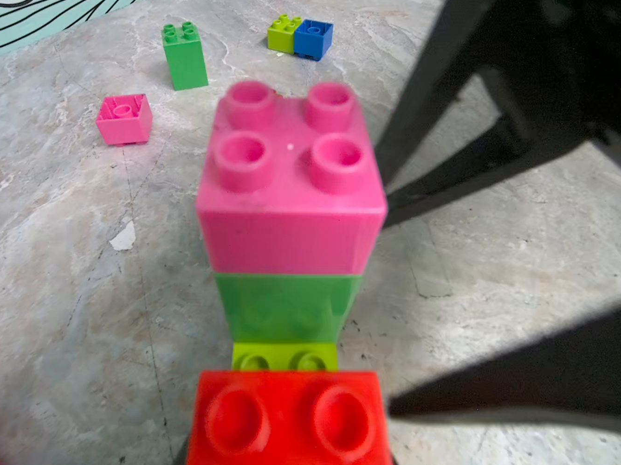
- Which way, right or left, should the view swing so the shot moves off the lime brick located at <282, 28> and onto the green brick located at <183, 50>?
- Left
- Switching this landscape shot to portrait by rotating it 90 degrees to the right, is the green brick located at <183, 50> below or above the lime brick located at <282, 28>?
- Above
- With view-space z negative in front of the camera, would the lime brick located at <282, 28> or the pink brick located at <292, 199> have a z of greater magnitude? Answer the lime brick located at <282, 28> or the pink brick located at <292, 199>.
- The lime brick
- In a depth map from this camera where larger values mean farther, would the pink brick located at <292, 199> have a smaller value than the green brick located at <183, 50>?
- Yes
